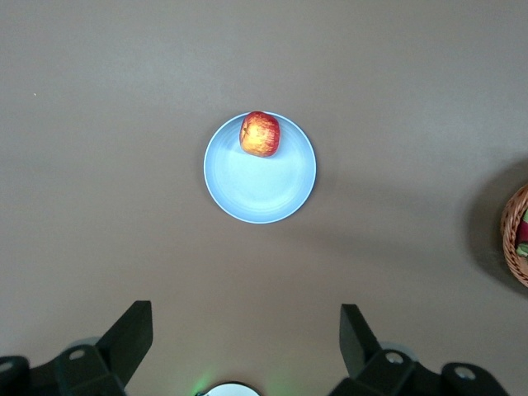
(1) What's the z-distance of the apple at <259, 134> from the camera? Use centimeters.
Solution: 51.9
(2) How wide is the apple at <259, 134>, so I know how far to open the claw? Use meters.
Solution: 0.065
